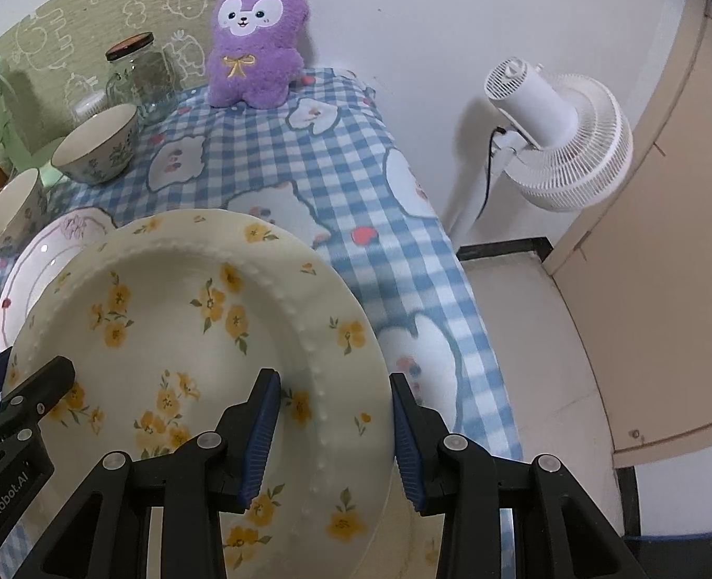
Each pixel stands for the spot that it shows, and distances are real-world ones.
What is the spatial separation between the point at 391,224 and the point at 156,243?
195 mm

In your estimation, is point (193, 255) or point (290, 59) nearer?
point (193, 255)

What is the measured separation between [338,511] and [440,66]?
25.92 inches

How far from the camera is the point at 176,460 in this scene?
60mm

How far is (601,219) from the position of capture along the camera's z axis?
2.790 feet

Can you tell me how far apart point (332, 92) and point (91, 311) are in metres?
0.41

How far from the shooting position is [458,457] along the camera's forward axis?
0.229 ft

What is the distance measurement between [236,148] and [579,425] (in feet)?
4.24

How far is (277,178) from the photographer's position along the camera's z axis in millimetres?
302

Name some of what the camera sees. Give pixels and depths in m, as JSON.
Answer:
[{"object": "white floor fan", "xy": [559, 138], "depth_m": 0.423}]

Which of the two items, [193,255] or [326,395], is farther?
[193,255]

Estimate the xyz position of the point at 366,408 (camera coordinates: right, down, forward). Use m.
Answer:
(0.004, 0.039, 0.102)

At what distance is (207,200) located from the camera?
0.28 m

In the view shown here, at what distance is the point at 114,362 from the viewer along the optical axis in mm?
127

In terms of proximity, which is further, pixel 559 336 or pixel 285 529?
pixel 559 336

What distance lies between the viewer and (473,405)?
0.20 m

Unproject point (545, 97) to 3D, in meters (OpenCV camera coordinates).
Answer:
(0.300, -0.297, 0.372)

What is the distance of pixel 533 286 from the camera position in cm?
116.1
